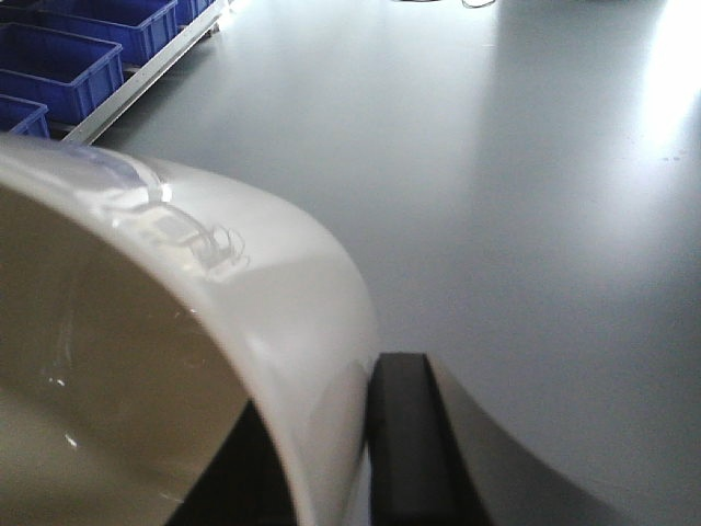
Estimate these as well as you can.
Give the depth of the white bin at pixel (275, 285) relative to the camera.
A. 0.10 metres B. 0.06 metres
A
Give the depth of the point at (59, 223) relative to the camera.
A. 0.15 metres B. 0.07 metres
A
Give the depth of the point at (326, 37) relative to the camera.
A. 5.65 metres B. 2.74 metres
B
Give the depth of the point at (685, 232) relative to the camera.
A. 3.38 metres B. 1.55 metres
B
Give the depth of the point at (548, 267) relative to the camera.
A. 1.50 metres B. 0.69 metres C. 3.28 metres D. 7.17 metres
A
